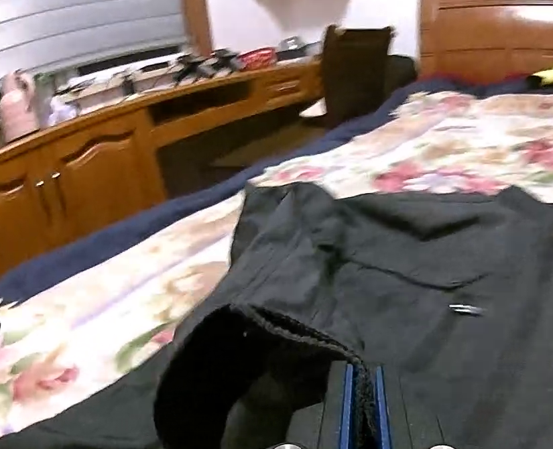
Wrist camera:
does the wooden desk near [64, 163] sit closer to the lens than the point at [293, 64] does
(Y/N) Y.
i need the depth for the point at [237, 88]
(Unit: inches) 69.6 in.
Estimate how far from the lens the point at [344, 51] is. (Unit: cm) 143.5 cm.
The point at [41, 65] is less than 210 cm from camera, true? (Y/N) Y.
